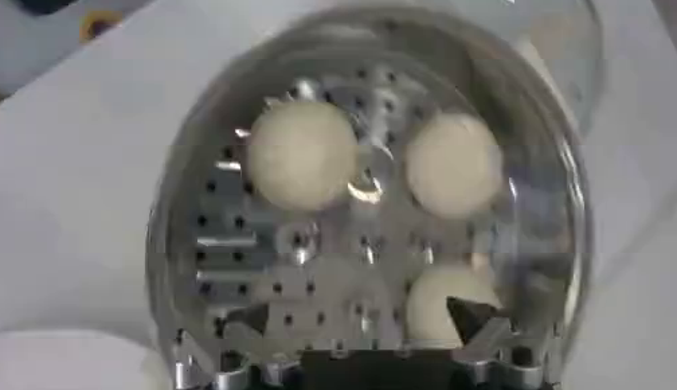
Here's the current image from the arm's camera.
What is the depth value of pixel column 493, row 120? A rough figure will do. ~34 cm
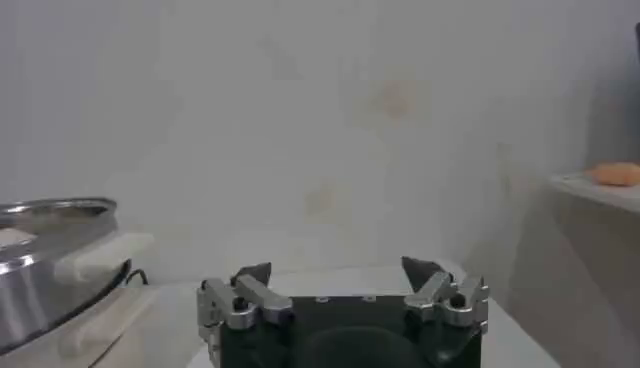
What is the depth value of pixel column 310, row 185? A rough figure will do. ~63 cm
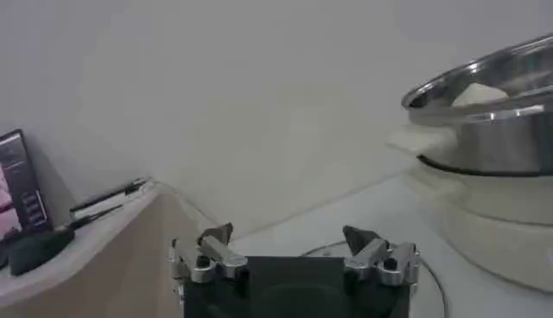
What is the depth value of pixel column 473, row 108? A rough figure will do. ~26 cm
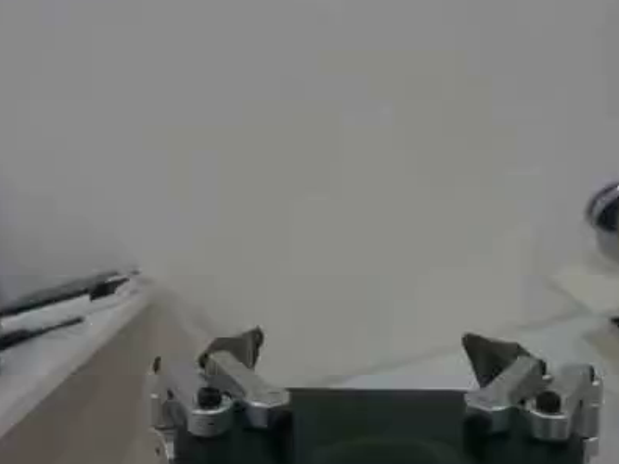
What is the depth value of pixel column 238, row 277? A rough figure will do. ~73 cm
